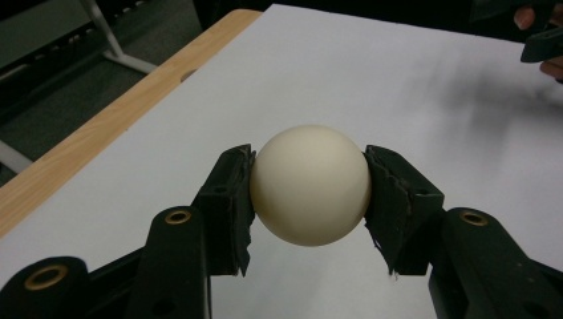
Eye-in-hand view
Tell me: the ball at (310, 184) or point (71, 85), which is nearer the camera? The ball at (310, 184).
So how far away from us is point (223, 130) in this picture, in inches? Roughly 14.6 in.
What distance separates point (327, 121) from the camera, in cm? Roughly 36.6 cm.
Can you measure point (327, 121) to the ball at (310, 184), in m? Roughly 0.294 m.
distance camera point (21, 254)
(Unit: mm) Roughly 280 mm.
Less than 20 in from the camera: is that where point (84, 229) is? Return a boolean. True
